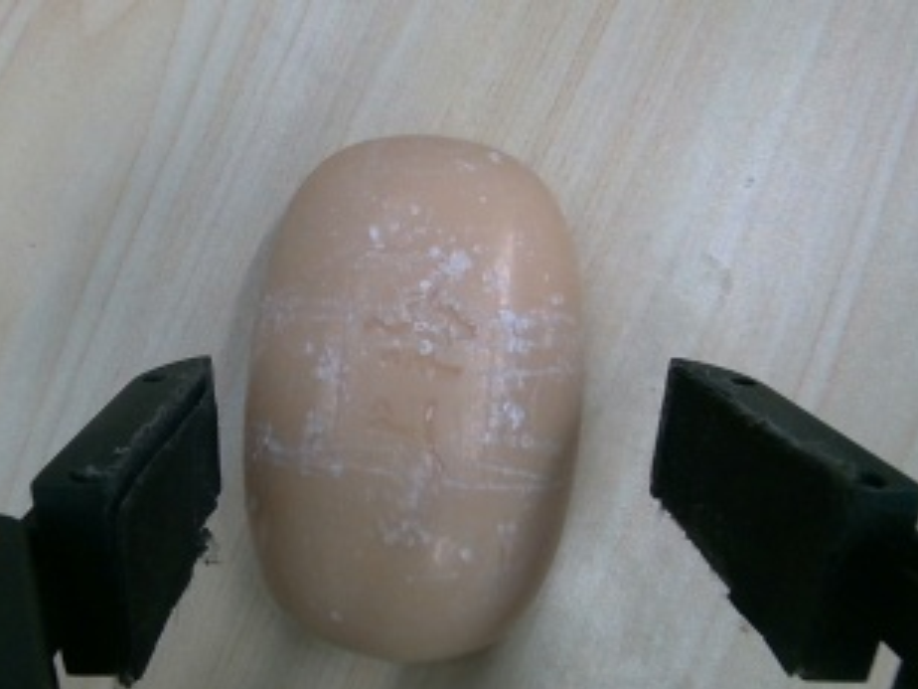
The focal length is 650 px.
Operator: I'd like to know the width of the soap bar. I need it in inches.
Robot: 2.3
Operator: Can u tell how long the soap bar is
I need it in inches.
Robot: 3.6
